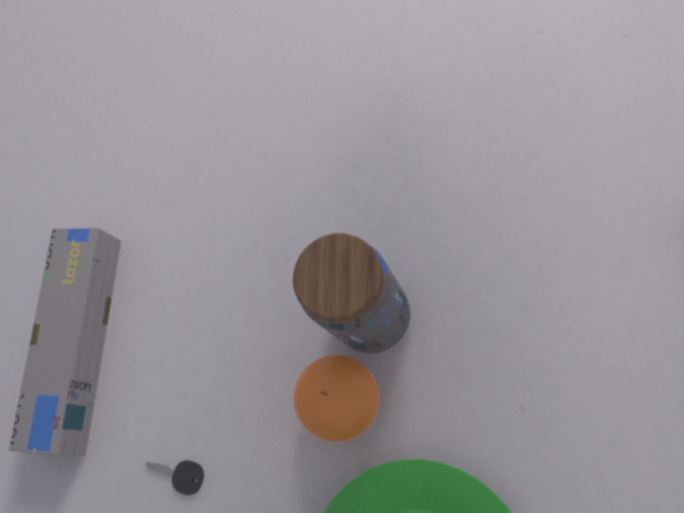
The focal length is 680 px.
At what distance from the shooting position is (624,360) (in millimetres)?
492

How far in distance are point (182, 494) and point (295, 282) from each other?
22.0 cm

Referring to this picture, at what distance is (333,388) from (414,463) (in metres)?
0.081

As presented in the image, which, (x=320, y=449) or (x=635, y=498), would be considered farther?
(x=320, y=449)

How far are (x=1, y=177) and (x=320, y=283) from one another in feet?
1.376

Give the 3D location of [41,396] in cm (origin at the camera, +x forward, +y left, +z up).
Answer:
(54.9, 24.5, -11.4)

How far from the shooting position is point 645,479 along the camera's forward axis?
467mm

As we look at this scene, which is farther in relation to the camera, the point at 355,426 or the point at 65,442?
the point at 65,442

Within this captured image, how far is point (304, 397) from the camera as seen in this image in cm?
48.2

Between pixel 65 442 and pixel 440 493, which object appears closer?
pixel 440 493

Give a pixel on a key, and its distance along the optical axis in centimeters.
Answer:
(182,475), 53.9 centimeters

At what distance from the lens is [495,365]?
511 mm

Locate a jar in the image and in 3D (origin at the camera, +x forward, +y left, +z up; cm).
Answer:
(351, 292), at (42.3, -0.6, -2.2)

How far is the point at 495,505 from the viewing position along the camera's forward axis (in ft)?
1.540

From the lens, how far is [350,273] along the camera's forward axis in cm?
42.7

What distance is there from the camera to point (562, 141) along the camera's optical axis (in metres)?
0.549

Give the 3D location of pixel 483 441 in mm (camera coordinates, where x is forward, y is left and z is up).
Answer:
(498, -103, -134)

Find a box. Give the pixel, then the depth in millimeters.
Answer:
[66, 343], 557 millimeters

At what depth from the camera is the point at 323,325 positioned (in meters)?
0.441

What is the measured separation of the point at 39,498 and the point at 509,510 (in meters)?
0.382
